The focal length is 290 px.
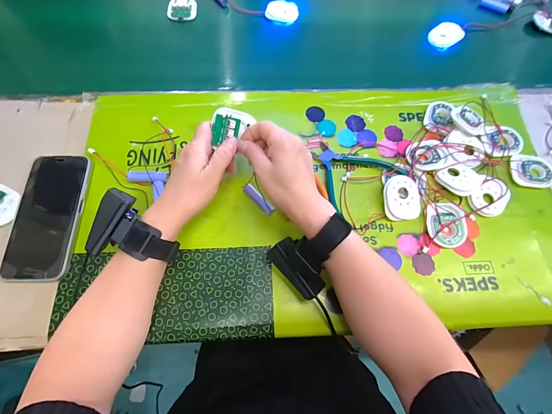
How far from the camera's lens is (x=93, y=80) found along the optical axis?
3.241ft

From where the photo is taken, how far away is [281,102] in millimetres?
442

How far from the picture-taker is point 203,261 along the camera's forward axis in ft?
1.17

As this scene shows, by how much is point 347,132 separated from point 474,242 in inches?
8.68

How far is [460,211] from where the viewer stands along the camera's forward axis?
0.38m

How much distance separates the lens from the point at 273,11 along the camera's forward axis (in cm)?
52.7

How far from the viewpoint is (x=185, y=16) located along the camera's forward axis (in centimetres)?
52.2

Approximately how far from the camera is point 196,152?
1.036ft

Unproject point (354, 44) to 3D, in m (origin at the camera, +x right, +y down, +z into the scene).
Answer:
(0.149, -0.309, 0.555)

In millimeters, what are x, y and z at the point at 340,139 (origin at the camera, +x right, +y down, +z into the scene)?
(93, -97, 422)

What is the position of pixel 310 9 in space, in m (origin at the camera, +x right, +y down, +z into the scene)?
(0.066, -0.384, 0.569)

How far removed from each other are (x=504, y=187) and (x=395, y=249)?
0.17 m

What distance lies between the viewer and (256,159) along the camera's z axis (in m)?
0.32

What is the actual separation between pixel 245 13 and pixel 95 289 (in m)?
0.54

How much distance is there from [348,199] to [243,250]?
6.06 inches

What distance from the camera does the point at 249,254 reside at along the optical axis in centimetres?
36.1

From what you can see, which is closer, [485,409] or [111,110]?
[485,409]

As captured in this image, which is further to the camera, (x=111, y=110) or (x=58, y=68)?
(x=58, y=68)

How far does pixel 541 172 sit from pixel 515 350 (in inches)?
35.09

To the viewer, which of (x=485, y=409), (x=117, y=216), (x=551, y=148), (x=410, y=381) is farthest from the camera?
(x=551, y=148)

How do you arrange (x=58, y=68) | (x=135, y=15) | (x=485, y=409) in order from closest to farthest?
1. (x=485, y=409)
2. (x=135, y=15)
3. (x=58, y=68)

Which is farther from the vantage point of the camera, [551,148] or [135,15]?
[135,15]

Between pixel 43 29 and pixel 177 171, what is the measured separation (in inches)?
35.04
